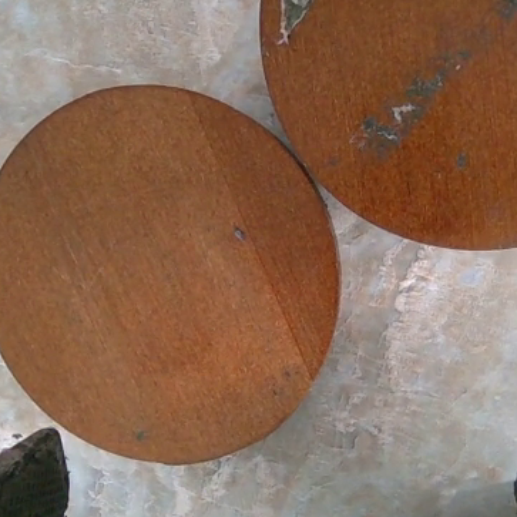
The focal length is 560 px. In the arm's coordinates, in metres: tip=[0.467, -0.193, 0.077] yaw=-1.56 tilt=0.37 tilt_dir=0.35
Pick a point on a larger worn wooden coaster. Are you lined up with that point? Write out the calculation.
Larger worn wooden coaster: pixel (500, 63)
Spot straight below the gripper: (319, 356)
Error right in the image ≈ 0.044 m
Error up in the image ≈ 0.075 m
Image right, in the arm's axes = (cos(yaw), sin(yaw)) = (cos(-1.56), sin(-1.56)) = (0.011, -1.000)
Image up, in the arm's axes = (-sin(yaw), cos(yaw)) = (1.000, 0.011)
Move = error right × image right + error up × image up = 0.044 × (0.011, -1.000) + 0.075 × (1.000, 0.011) = (0.075, -0.043) m
Goal = tip + move = (0.467, -0.193) + (0.075, -0.043) = (0.542, -0.236) m
Distance to move = √(0.075² + (-0.043)²) = 0.086 m
Lined up (within 0.02 m)? 0.086 ≥ 0.02, so no
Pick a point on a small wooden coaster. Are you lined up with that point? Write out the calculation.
Small wooden coaster: pixel (158, 269)
Spot straight below the gripper: (319, 356)
Error right in the image ≈ -0.046 m
Error up in the image ≈ 0.023 m
Image right, in the arm's axes = (cos(yaw), sin(yaw)) = (cos(-1.56), sin(-1.56)) = (0.011, -1.000)
Image up, in the arm's axes = (-sin(yaw), cos(yaw)) = (1.000, 0.011)
Move = error right × image right + error up × image up = -0.046 × (0.011, -1.000) + 0.023 × (1.000, 0.011) = (0.022, 0.046) m
Goal = tip + move = (0.467, -0.193) + (0.022, 0.046) = (0.489, -0.147) m
Distance to move = √(0.022² + 0.046²) = 0.051 m
Lined up (within 0.02 m)? 0.051 ≥ 0.02, so no
